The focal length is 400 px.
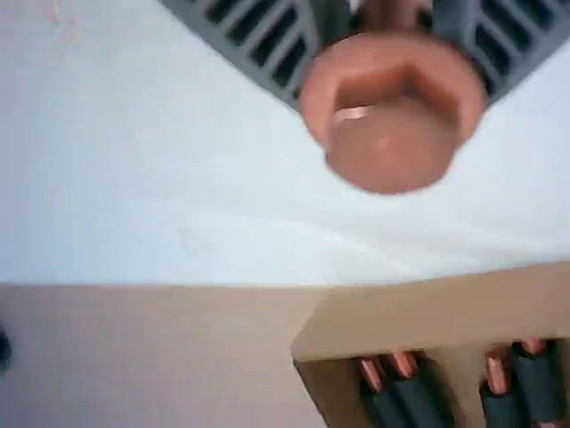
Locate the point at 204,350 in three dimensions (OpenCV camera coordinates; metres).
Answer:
(-0.054, 0.092, 0.271)

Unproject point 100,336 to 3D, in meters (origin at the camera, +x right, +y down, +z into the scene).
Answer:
(-0.120, 0.079, 0.262)

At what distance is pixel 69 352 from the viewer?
0.829 feet

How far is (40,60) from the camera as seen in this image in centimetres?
23.0

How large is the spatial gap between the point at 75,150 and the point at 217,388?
175 mm

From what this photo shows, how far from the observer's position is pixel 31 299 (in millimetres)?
262

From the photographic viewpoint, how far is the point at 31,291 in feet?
0.865

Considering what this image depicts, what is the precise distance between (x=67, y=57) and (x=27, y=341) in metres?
0.172

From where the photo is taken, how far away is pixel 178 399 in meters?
0.254

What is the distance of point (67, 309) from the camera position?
265 mm

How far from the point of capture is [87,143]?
245 millimetres

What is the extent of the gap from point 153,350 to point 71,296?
6.6cm

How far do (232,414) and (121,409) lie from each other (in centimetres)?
6.7

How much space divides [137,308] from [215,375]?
0.228 ft

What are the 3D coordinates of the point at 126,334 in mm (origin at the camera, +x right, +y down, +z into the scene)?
(-104, 79, 266)

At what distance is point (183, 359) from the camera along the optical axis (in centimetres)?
26.7

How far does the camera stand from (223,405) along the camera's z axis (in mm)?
260
